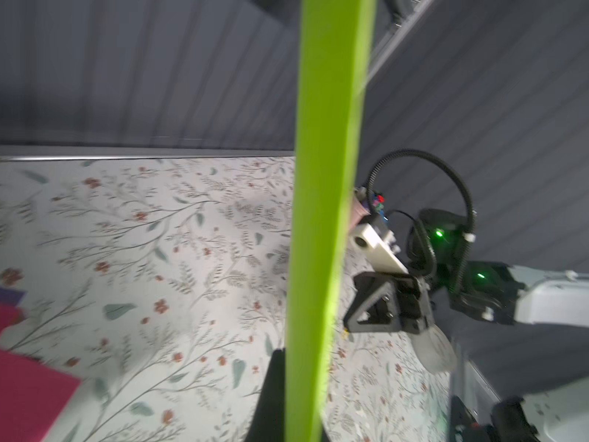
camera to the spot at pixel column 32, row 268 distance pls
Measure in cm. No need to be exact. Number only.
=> 25
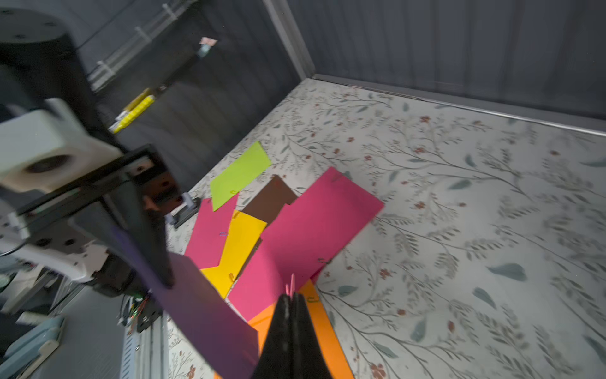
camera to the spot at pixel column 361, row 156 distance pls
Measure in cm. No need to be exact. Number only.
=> 44
